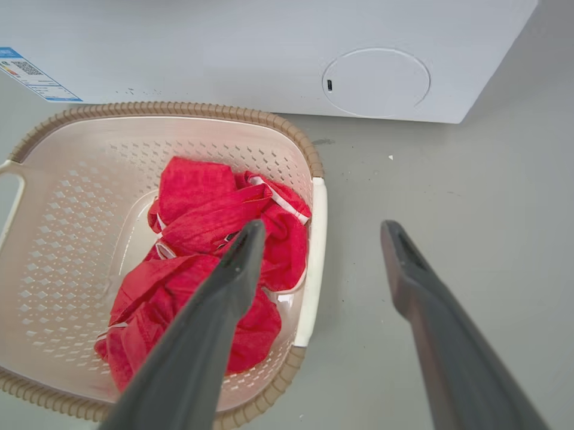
How far away does the spot at (235, 127) sit from the point where this was shot in cm? Roughly is fine.
=> About 28 cm.
Which is at a greater distance from the camera, the spot at (140, 38) or the spot at (385, 159)?
=> The spot at (385, 159).
Camera distance of the spot at (4, 85) in cm? Roughly is fine.
=> About 58 cm.
How far is the spot at (385, 159) to the spot at (140, 38) in cm? Roughly is fine.
=> About 31 cm.
